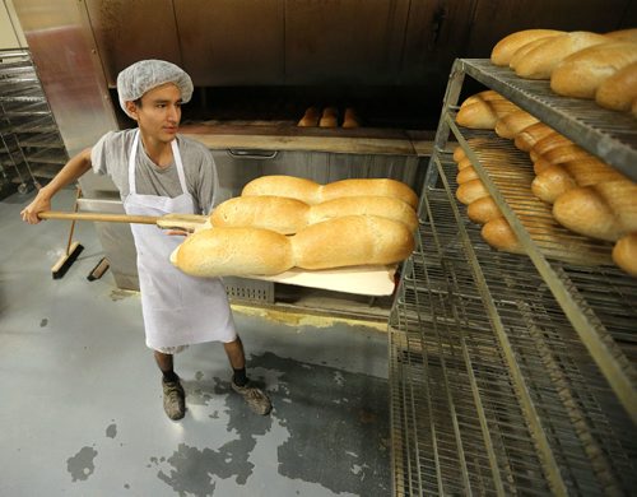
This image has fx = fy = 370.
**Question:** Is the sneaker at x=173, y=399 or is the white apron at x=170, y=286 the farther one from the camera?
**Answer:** The sneaker.

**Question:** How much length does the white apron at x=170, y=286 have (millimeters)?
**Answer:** About 928 millimeters.

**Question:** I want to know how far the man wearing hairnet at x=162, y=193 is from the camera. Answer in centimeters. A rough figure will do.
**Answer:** About 145 centimeters.

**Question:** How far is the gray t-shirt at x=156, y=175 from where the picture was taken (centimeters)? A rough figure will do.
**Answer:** About 142 centimeters.

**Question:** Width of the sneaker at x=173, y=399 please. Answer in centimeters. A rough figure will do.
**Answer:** About 11 centimeters.

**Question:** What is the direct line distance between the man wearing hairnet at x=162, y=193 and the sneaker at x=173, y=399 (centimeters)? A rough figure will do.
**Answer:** About 104 centimeters.

